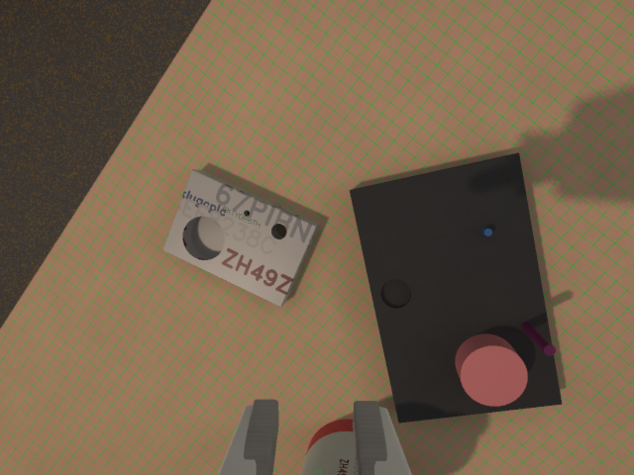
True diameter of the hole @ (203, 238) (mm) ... 30 millimetres
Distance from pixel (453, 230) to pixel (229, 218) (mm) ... 141 millimetres
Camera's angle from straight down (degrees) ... 12°
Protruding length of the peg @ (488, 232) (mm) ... 7 millimetres
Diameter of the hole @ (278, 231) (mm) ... 10 millimetres
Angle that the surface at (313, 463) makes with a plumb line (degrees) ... 1°
